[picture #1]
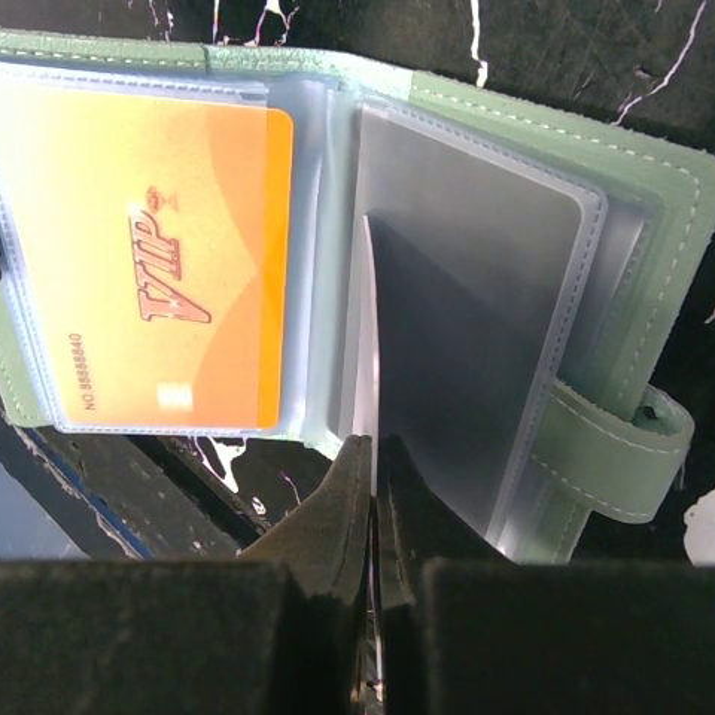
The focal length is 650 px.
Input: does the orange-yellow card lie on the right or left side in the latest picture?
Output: left
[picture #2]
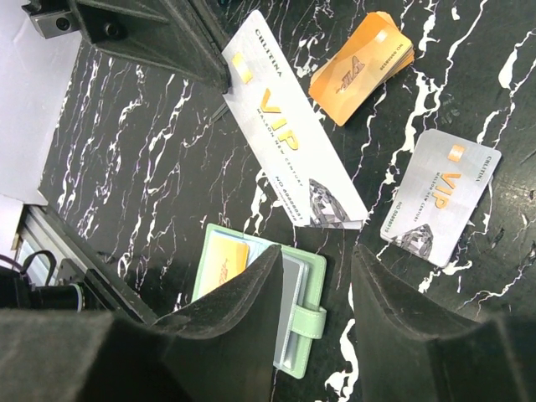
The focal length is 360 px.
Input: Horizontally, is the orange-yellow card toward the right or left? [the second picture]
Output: right
